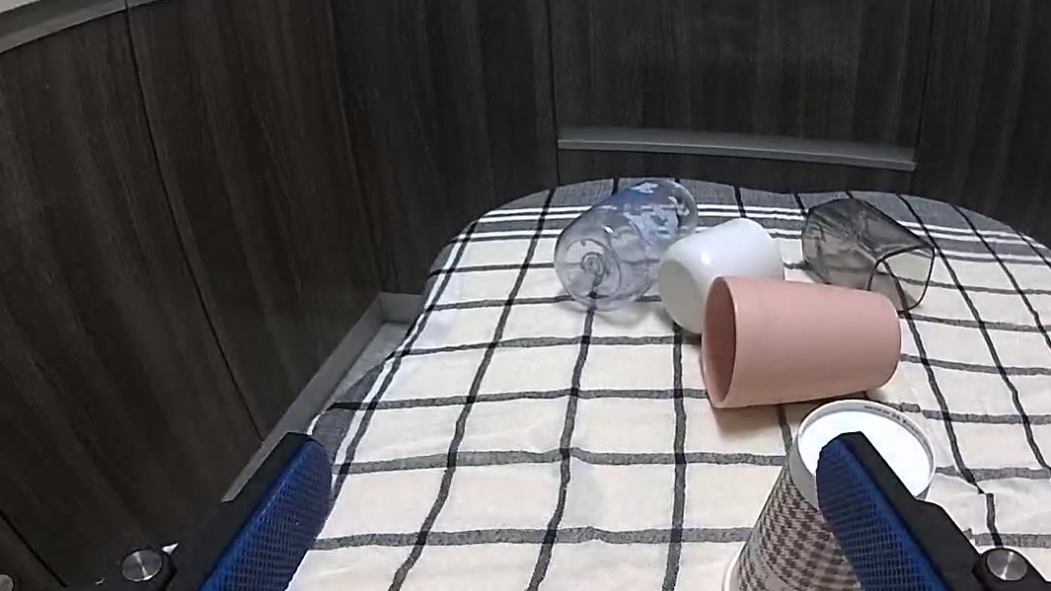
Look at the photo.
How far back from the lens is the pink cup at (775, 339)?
29.9 centimetres
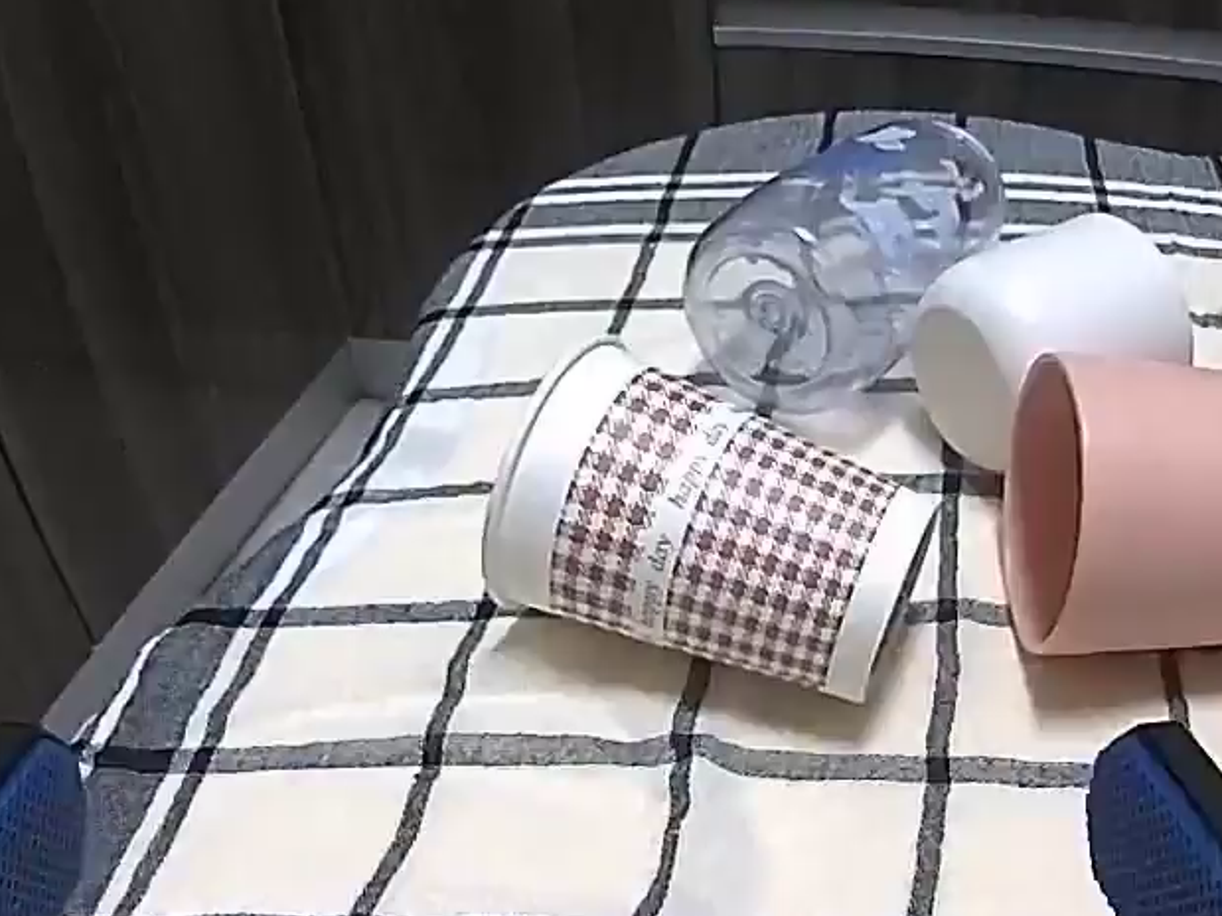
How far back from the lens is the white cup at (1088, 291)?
31.8 centimetres
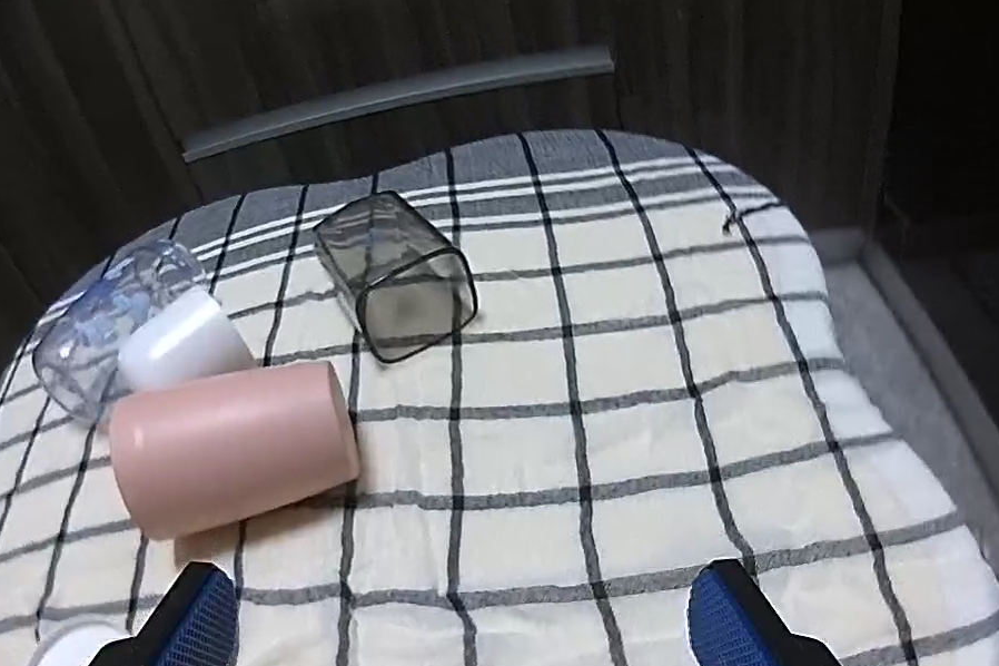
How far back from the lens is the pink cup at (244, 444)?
28.8 centimetres
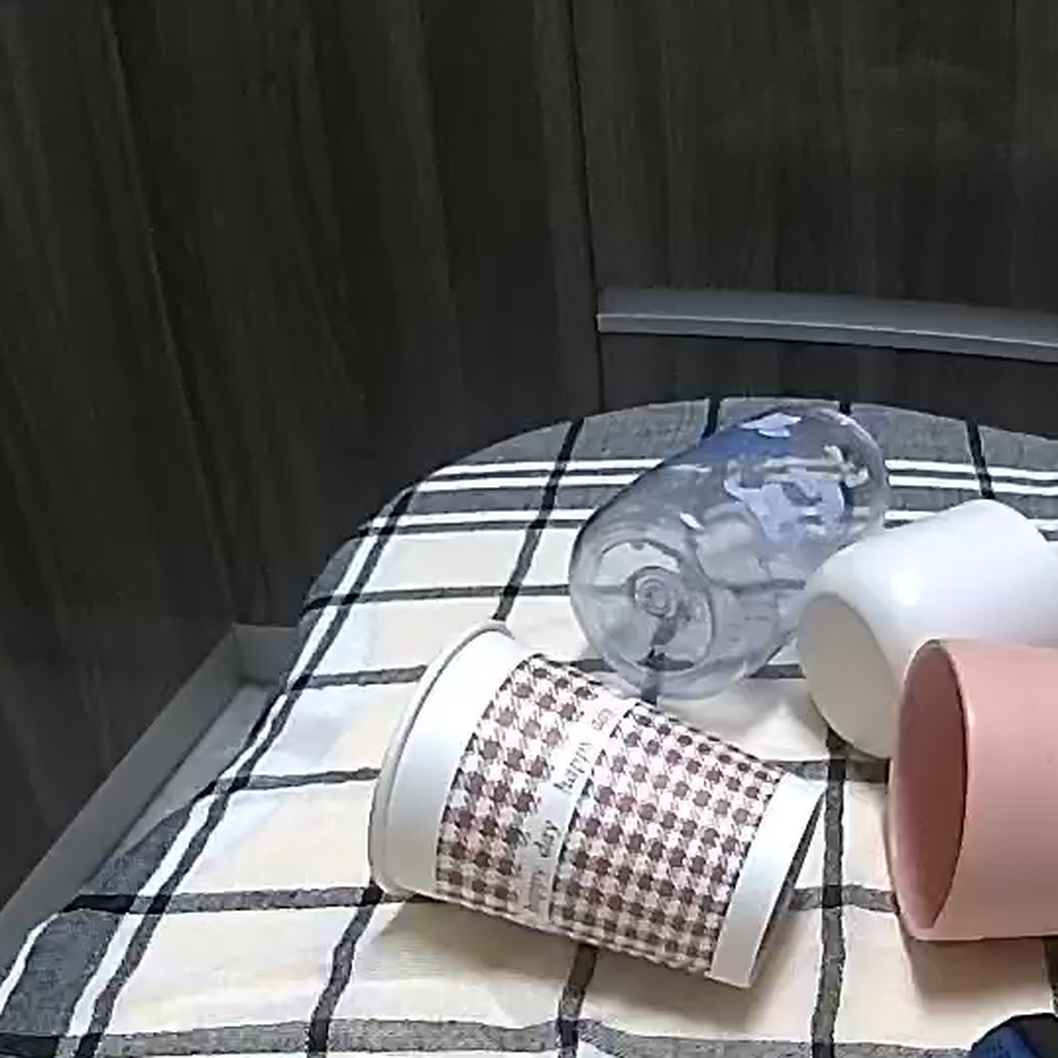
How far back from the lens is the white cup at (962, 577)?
31.6 centimetres
